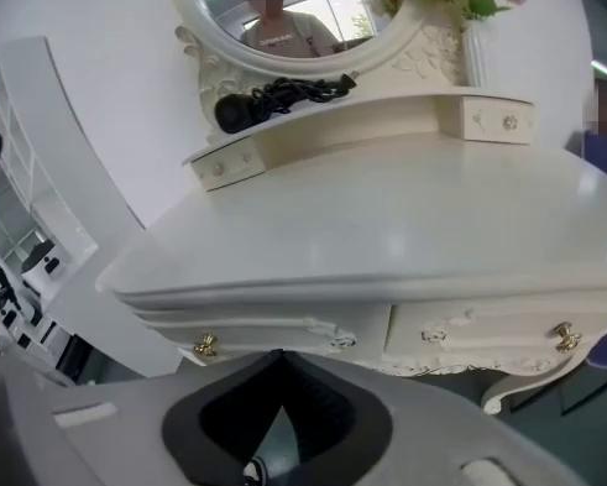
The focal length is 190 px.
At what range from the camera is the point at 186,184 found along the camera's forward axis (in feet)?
1.874

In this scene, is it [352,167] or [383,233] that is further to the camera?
[352,167]

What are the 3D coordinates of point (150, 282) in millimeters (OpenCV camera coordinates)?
(-169, 41, 164)

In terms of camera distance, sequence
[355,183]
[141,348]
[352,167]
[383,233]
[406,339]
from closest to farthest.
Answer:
1. [383,233]
2. [406,339]
3. [355,183]
4. [352,167]
5. [141,348]

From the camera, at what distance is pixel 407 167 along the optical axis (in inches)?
8.50

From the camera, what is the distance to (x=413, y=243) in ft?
0.378

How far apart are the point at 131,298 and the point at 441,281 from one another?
29.0 centimetres

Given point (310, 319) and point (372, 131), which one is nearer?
point (310, 319)

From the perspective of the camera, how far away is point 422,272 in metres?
0.096

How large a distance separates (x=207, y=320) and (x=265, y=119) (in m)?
0.349

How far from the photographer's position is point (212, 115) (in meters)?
0.390

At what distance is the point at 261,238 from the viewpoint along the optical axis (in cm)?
17.0

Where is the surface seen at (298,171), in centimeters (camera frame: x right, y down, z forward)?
(-0.7, -12.3, 31.4)

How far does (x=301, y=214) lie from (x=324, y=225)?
37 mm

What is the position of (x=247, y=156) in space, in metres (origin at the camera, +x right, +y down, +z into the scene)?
(-0.108, -0.175, 0.350)

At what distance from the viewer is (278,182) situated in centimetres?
29.3

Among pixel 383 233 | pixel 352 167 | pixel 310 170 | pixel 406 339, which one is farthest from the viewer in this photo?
pixel 310 170

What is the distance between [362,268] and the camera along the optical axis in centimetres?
10.9

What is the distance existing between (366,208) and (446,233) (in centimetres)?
6.9

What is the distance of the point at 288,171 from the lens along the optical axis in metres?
0.335

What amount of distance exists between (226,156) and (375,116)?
0.314m

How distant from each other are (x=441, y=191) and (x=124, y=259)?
0.490 m
